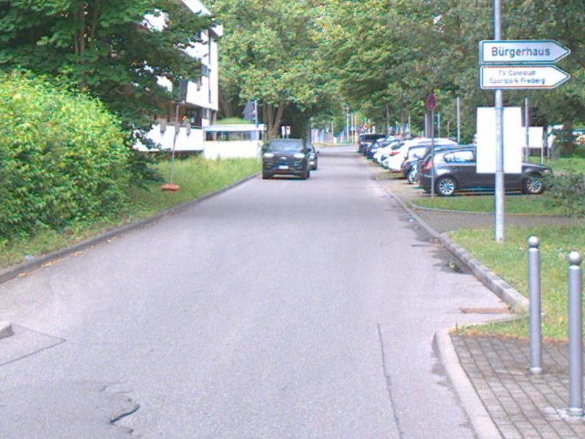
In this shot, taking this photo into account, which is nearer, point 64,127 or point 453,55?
point 64,127

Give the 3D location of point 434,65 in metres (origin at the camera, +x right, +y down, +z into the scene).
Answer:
(3.61, -3.75, 34.05)

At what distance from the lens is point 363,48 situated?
60.3 m

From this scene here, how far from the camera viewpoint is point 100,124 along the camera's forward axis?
961 inches

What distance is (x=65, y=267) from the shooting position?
58.0 feet

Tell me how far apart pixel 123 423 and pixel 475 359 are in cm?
319

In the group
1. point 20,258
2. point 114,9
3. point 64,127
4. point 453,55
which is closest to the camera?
point 20,258

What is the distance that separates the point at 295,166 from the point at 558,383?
1990 inches

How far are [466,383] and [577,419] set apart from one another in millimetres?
1356

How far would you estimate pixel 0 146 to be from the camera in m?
17.2

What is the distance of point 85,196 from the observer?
22.1 m

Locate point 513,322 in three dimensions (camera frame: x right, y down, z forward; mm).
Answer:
(1899, 841, 11706)

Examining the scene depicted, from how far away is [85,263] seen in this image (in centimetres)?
1853

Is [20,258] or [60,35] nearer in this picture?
[20,258]

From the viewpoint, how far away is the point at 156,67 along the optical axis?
95.2 ft

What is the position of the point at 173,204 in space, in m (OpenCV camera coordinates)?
(-2.88, -0.35, 32.26)

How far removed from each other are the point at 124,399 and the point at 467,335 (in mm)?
3371

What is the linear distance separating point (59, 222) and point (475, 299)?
8.09 meters

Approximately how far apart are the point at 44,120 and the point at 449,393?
12.0 m

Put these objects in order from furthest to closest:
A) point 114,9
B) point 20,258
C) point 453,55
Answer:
point 453,55 → point 114,9 → point 20,258

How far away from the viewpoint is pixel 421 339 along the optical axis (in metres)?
11.5

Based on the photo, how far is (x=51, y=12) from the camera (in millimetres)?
27845
